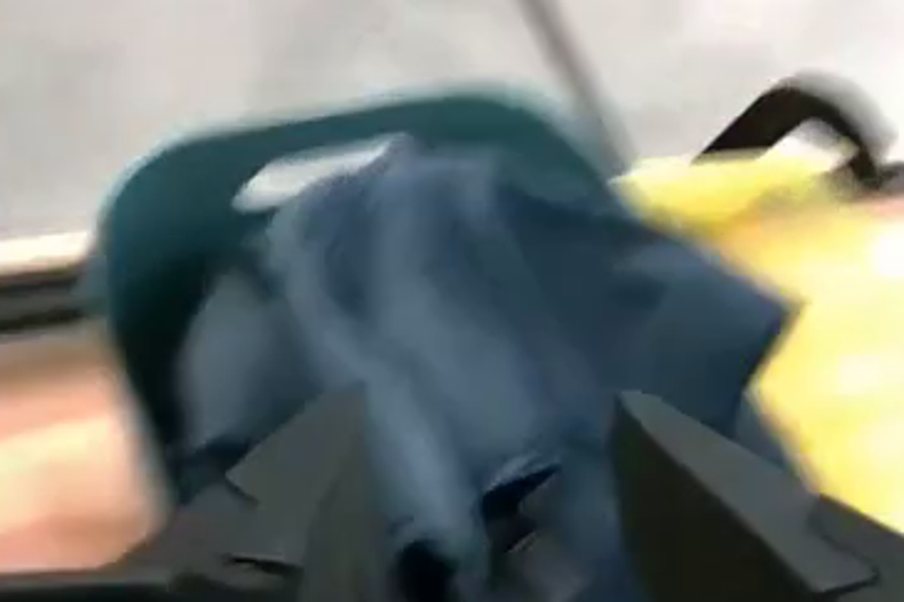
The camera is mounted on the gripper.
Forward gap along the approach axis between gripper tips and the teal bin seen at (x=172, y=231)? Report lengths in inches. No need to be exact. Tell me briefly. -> About 6in along the axis.
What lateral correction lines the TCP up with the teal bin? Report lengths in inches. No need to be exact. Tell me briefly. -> 4in to the left, approximately.
